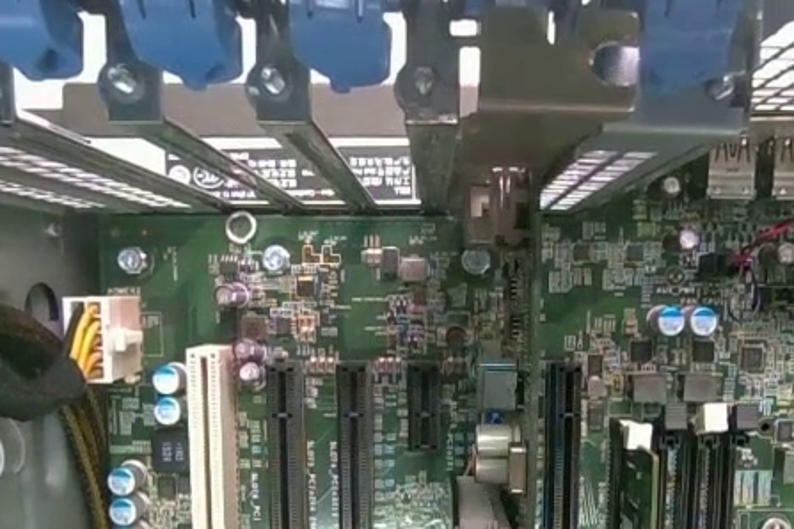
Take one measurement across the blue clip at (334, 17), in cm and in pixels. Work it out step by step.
Physical size ≈ 1.1 cm
Opposite edges: (290, 20), (384, 14)
Apparent size = √((384 - 290)² + (20 - 14)²) = 94 px
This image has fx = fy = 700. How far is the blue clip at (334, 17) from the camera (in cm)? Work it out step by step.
Depth = focal length · physical size / apparent size = 700 · 1.1 / 94 = 8.2 cm
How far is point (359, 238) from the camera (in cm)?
20.4
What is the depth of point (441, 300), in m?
0.21
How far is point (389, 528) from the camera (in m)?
0.21
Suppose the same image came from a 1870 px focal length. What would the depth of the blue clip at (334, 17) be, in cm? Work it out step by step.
Depth = focal length · physical size / apparent size = 1870 · 1.1 / 94 = 21.9 cm
